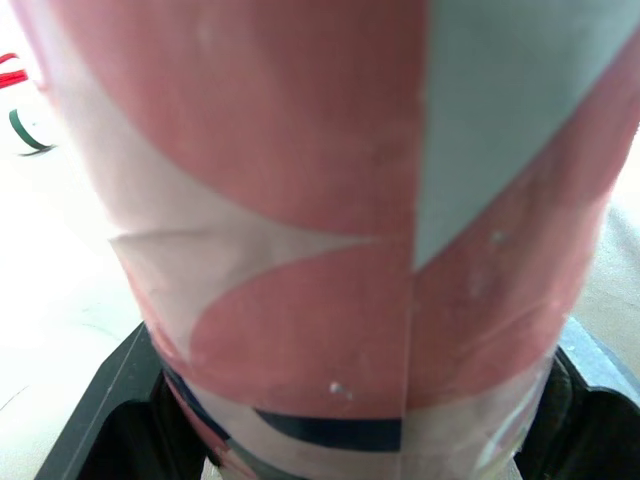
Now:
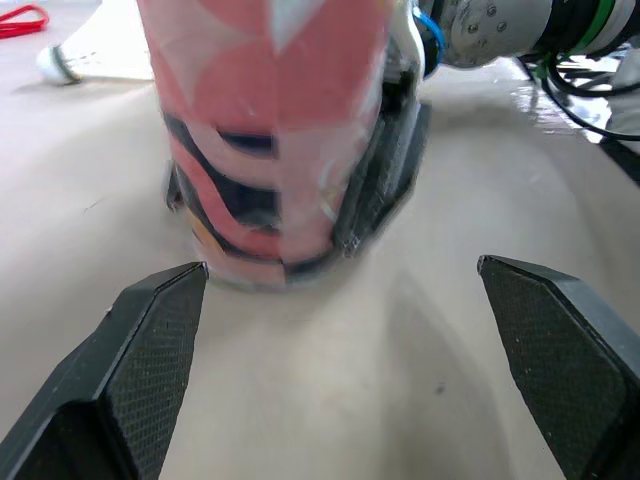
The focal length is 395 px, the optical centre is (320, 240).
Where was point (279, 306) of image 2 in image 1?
out of view
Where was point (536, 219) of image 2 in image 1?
out of view
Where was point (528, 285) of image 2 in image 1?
on the gripper
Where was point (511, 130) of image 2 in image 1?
out of view
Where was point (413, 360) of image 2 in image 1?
out of view
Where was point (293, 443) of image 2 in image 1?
out of view
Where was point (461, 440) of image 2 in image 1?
out of view
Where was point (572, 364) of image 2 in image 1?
on the gripper
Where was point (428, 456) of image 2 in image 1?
out of view
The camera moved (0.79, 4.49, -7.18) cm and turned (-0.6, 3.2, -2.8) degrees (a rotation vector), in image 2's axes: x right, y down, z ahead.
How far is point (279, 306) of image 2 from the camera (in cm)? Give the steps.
In image 1: out of view, so can't triangulate
Estimated depth ≈ 12.1 cm
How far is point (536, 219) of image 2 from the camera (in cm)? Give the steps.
In image 1: out of view, so can't triangulate
Estimated depth ≈ 15.6 cm
